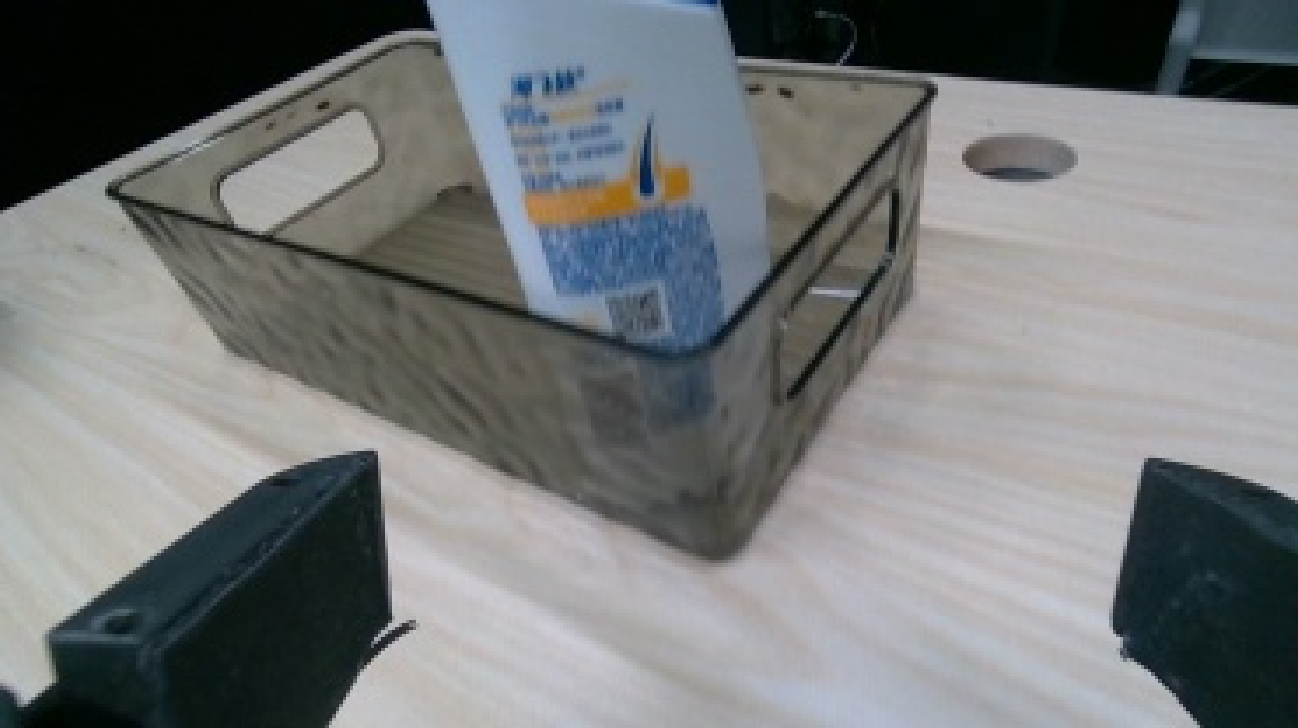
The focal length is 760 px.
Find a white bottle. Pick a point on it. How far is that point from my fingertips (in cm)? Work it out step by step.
Where the fingertips would meet: pixel (734, 464), depth ~ 11.2 cm
White bottle: pixel (596, 78), depth ~ 14.7 cm
Ahead = object depth - fingertip depth = 14.7 - 11.2 = 3.5 cm
Right of the fingertips ~ -2.4 cm
Down from the fingertips ~ -7.2 cm
Straight-line distance = sqrt(ahead**2 + right**2 + down**2) = sqrt(3.5**2 + (-2.4)**2 + (-7.2)**2) = 8.4 cm
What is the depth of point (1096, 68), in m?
1.689
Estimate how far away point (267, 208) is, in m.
0.434
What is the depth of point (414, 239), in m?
0.376
